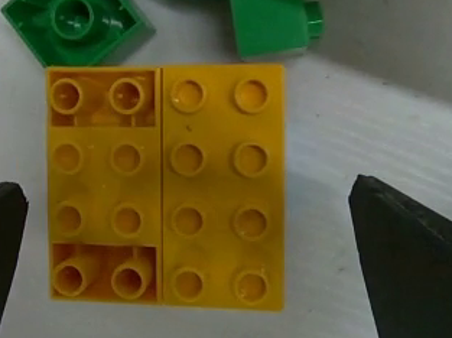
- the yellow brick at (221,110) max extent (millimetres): 60
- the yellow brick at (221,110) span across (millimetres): 30
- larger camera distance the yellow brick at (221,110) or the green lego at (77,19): green lego
